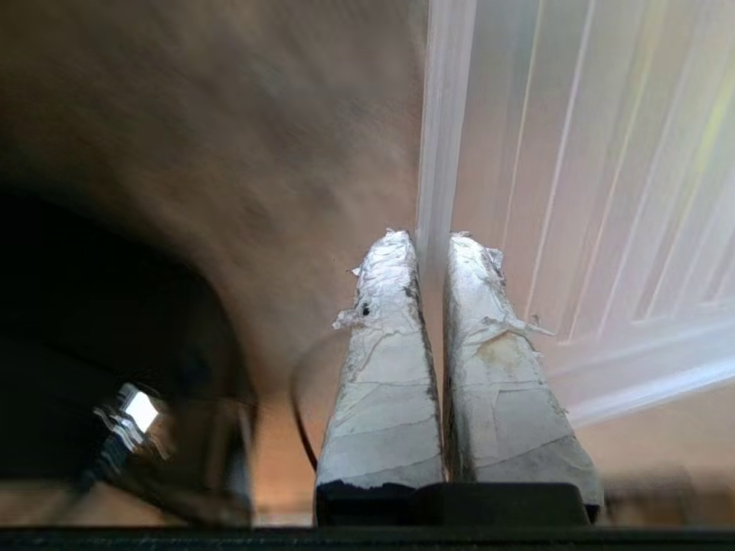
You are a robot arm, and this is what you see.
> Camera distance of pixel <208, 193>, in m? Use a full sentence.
Pixel <208, 193> appears at a camera distance of 0.416 m.
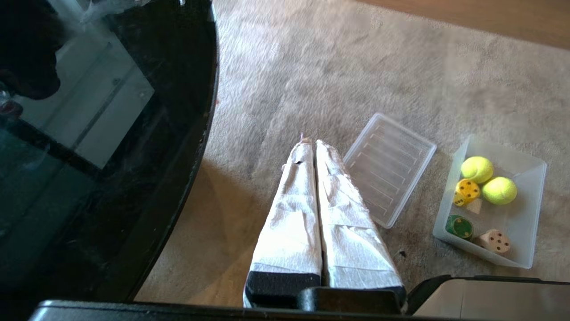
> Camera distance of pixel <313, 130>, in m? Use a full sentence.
Pixel <313, 130> appears at a camera distance of 0.807 m.
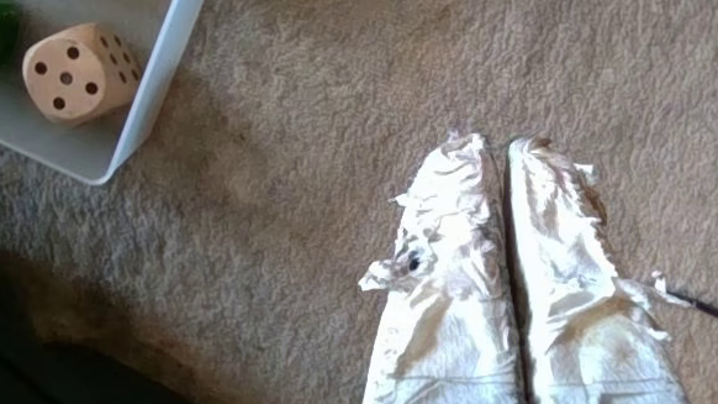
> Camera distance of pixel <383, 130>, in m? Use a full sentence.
Pixel <383, 130> appears at a camera distance of 0.524 m.
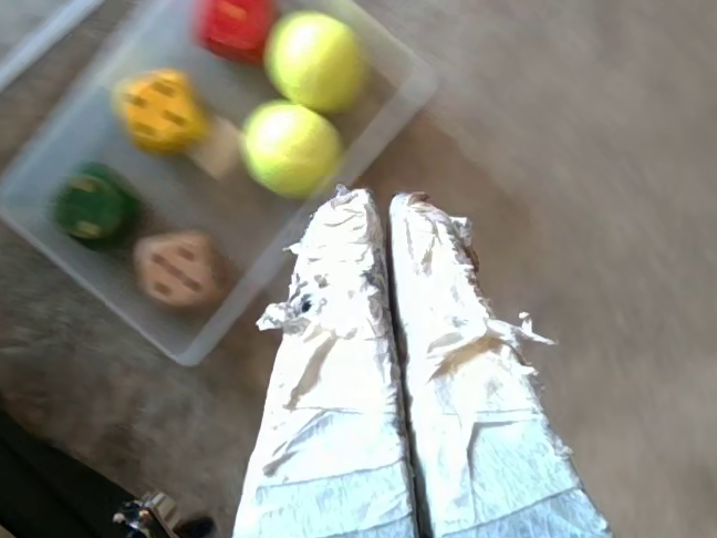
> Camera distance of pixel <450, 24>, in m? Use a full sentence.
Pixel <450, 24> appears at a camera distance of 0.569 m.
